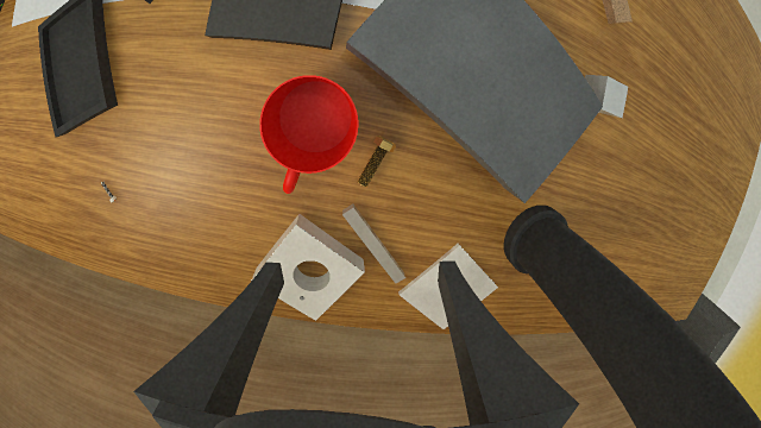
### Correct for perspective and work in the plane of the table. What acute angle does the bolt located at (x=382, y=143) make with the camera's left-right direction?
Around 61°.

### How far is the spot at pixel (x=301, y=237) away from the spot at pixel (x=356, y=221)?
Around 5.9 cm.

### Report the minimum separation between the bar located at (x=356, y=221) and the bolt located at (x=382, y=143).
Around 2.5 cm.

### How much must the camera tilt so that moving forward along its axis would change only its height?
Around 24°.

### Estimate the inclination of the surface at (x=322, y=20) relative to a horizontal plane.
Around 0°.

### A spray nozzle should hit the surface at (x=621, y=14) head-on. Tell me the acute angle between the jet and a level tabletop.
Around 88°.

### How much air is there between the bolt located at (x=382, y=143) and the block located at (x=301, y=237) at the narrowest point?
Around 6.8 cm.

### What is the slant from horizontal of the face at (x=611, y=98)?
Around 0°.

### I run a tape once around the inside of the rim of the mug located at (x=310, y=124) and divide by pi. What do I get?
Around 7.5 cm.

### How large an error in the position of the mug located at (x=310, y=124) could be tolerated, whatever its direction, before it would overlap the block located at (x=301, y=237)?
Around 3.8 cm.

